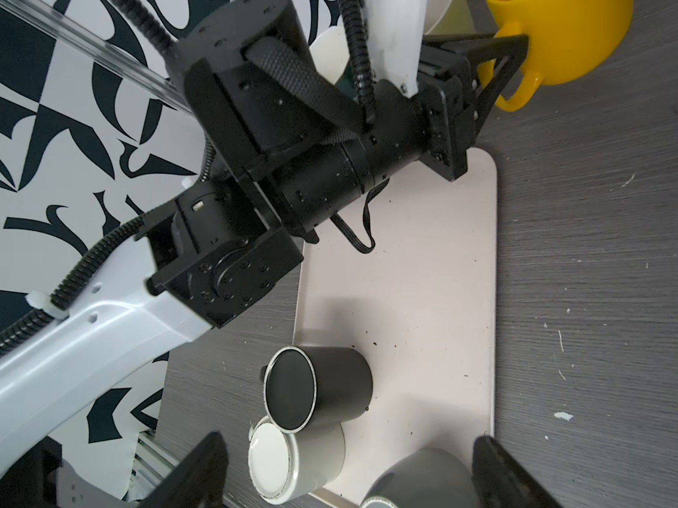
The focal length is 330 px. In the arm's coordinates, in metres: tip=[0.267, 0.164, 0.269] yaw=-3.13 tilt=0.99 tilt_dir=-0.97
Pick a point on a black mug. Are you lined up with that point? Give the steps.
Black mug: pixel (316, 380)
Spot straight below the gripper: (538, 398)
Gap right in the picture ≈ -0.170 m
Gap up in the picture ≈ 0.015 m
Picture right, in the arm's axes = (cos(yaw), sin(yaw)) = (cos(-3.13), sin(-3.13)) = (-1.000, -0.012)
Picture up, in the arm's axes = (-sin(yaw), cos(yaw)) = (0.012, -1.000)
Move = gap right * picture right + gap up * picture up = -0.170 * (-1.000, -0.012) + 0.015 * (0.012, -1.000) = (0.170, -0.013) m
Target = tip + move = (0.267, 0.164) + (0.170, -0.013) = (0.437, 0.151) m
Distance to move = sqrt(0.170^2 + (-0.013)^2) = 0.170 m
Lined up (within 0.02 m)? 0.170 >= 0.02, so no
